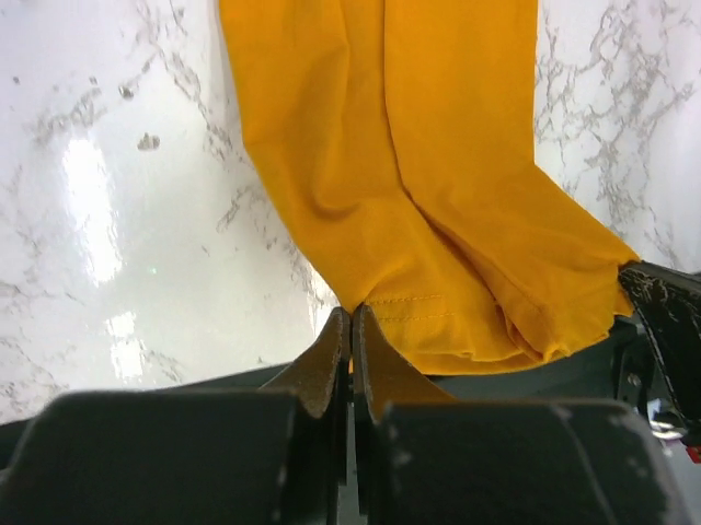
Q: What is the depth value of the point at (45, 238)?
A: about 0.211 m
Q: What is the depth value of the point at (561, 307)?
A: about 0.211 m
Q: What is the depth value of the point at (451, 172)?
A: about 0.260 m
Q: What is the depth value of the point at (220, 197)?
A: about 0.236 m
Q: What is the depth value of the point at (171, 72)?
A: about 0.213 m
Q: What is the depth value of the point at (163, 213)?
A: about 0.228 m
Q: Does the point at (67, 85) fall at a range of less than 0.1 m from the camera? (Y/N)
A: N
Q: What's the straight distance from the point at (45, 238) over to the point at (220, 197)?
A: about 0.087 m
